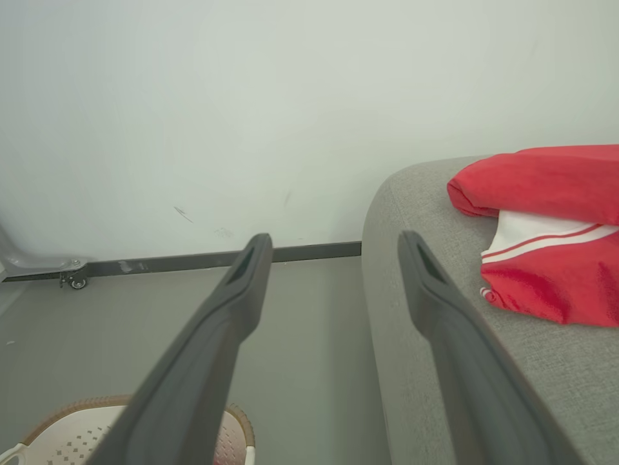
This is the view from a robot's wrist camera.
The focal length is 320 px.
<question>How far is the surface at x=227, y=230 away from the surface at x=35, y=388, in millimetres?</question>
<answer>517</answer>
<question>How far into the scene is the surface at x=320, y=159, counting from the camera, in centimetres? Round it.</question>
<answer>73</answer>
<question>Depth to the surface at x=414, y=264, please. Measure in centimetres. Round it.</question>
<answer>9</answer>
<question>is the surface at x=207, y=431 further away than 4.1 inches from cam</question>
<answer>No</answer>
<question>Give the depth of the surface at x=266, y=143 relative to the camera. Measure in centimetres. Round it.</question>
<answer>72</answer>
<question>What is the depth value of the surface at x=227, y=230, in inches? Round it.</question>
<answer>33</answer>
